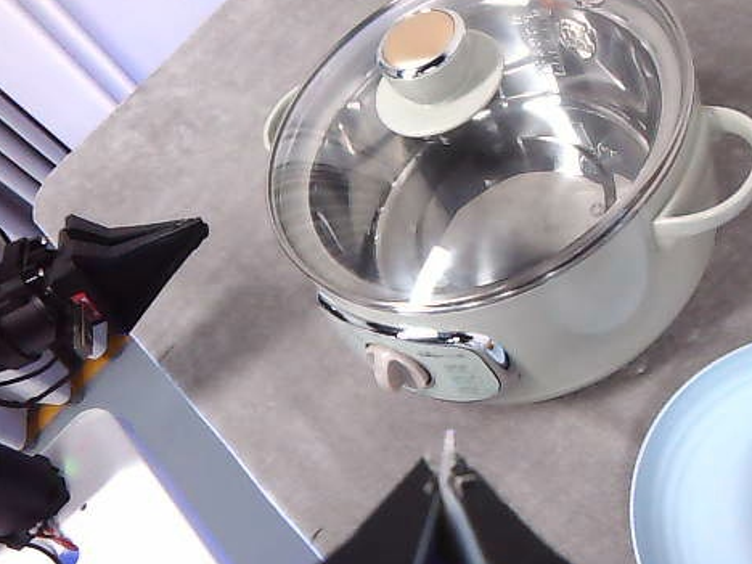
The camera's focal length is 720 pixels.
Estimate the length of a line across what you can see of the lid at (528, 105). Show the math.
Real span ~ 23.8 cm
Edge pixels: (284, 245), (675, 22)
Span in the image = sqrt((675 - 284)**2 + (245 - 22)**2) = 450 px
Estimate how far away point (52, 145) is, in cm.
135.0
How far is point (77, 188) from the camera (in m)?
0.730
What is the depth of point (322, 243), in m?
0.420
